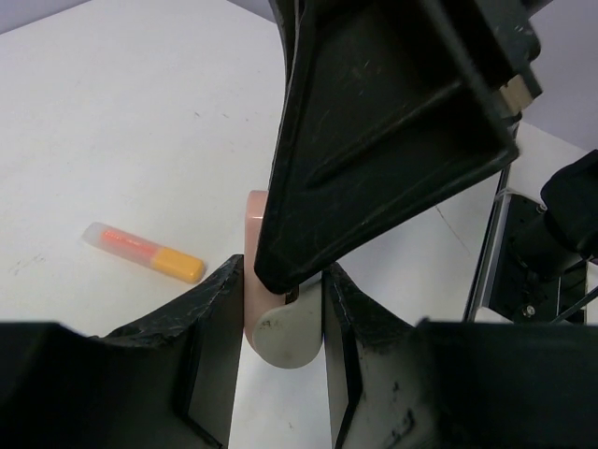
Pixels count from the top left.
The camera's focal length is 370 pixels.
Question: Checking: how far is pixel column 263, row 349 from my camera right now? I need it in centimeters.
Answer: I'd estimate 13.1 cm.

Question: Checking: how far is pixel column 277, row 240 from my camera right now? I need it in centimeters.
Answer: I'd estimate 11.0 cm.

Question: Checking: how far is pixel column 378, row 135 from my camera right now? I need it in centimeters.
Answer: I'd estimate 10.2 cm.

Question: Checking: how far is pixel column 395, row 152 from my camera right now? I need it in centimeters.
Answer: I'd estimate 10.4 cm.

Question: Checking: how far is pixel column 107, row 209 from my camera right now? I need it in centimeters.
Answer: I'd estimate 37.6 cm.

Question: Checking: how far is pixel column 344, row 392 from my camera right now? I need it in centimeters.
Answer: I'd estimate 7.6 cm.

